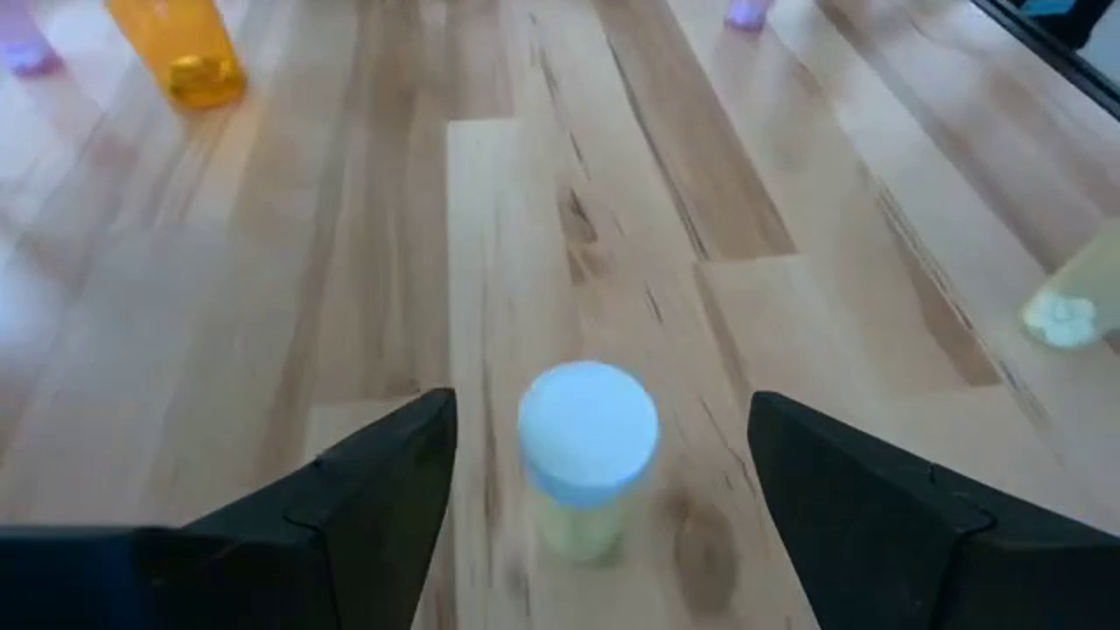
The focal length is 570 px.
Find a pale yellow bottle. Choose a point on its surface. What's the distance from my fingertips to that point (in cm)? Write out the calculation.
Where the fingertips would meet: at (616, 419), depth ≈ 11.0 cm
Pale yellow bottle: at (587, 459), depth ≈ 10.2 cm
Forward = object depth − fingertip depth = 10.2 − 11.0 = -0.8 cm
Right of the fingertips ≈ -0.6 cm
Down from the fingertips ≈ 0.6 cm
Total distance = √(forward² + right² + down²) = √((-0.8)² + (-0.6)² + 0.6²) = 1.2 cm
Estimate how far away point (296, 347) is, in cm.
18.9
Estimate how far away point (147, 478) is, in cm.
16.2
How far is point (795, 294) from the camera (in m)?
0.203
